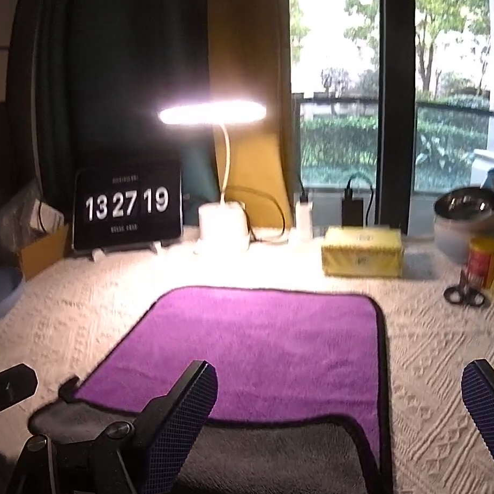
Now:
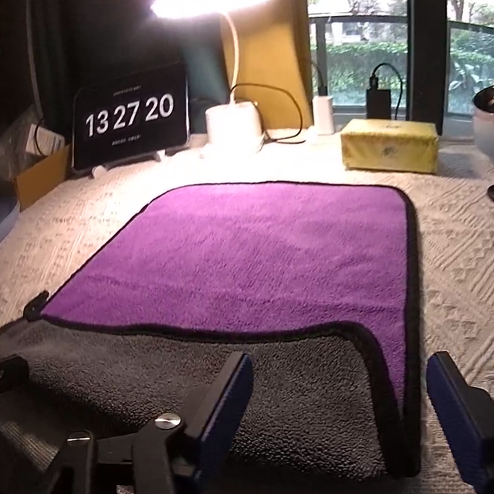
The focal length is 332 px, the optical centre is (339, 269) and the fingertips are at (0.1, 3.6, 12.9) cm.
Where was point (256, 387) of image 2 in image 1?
[280, 459]
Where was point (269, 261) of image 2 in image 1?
[273, 364]
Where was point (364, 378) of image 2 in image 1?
[353, 450]
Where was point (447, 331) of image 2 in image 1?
[408, 415]
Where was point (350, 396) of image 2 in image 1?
[345, 462]
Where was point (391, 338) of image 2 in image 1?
[369, 422]
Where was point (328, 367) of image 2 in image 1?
[328, 444]
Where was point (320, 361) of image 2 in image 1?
[322, 440]
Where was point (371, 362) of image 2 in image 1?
[357, 440]
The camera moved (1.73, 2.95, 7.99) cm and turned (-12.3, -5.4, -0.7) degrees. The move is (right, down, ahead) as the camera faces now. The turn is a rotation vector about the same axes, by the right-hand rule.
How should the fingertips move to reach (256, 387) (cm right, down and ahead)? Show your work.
Same point in image 1: (280, 459)
Lens distortion: too large to triangulate
Estimated depth ≈ 14.7 cm
Right of the camera ≈ -3.9 cm
Down from the camera ≈ 5.6 cm
Offset = (right, down, depth) − fingertips = (-3.9, 5.6, 14.7) − (0.1, 3.6, 12.9) = (-4.0, 2.0, 1.8) cm
Between the fingers? no
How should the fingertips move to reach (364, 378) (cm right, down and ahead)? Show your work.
Same point in image 1: (353, 450)
Lens distortion: too large to triangulate
Estimated depth ≈ 14.0 cm
Right of the camera ≈ 1.1 cm
Down from the camera ≈ 4.8 cm
Offset = (right, down, depth) − fingertips = (1.1, 4.8, 14.0) − (0.1, 3.6, 12.9) = (1.0, 1.2, 1.1) cm
Between the fingers? maybe
